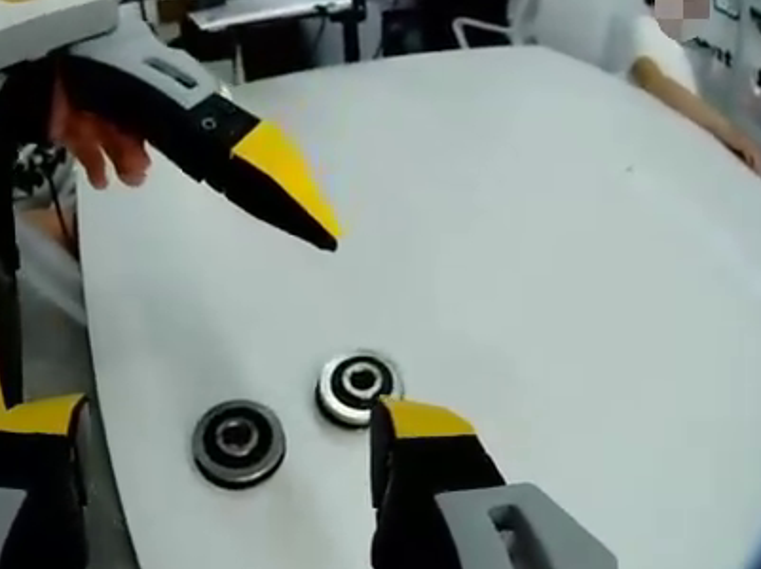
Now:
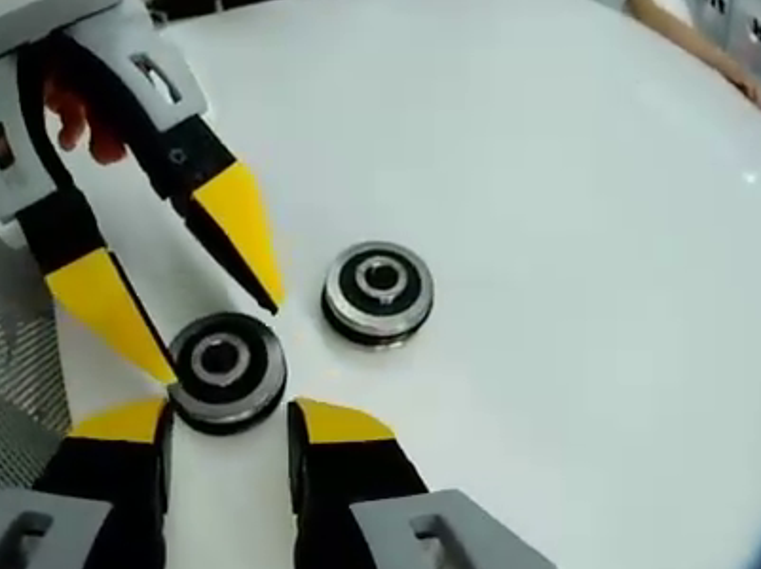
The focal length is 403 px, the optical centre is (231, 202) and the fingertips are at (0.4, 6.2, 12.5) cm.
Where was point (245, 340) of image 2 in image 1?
[256, 424]
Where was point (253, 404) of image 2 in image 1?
[260, 469]
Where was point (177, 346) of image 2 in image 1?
[204, 423]
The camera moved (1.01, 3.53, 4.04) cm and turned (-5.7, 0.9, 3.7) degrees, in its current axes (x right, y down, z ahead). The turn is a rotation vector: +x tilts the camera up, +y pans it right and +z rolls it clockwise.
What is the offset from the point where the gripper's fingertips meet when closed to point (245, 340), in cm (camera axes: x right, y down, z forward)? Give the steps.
Match in image 1: (256, 424)
Lens distortion: too large to triangulate
Estimated depth ≈ 13.2 cm
Right of the camera ≈ 0.5 cm
Down from the camera ≈ 4.7 cm
Offset = (right, down, depth) − fingertips = (0.5, 4.7, 13.2) − (0.4, 6.2, 12.5) = (0.1, -1.5, 0.7) cm
Between the fingers? maybe
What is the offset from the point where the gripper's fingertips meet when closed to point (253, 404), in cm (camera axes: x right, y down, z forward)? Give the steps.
Match in image 1: (260, 469)
Lens distortion: too large to triangulate
Estimated depth ≈ 11.5 cm
Right of the camera ≈ 0.7 cm
Down from the camera ≈ 6.3 cm
Offset = (right, down, depth) − fingertips = (0.7, 6.3, 11.5) − (0.4, 6.2, 12.5) = (0.3, 0.1, -1.0) cm
Between the fingers? yes
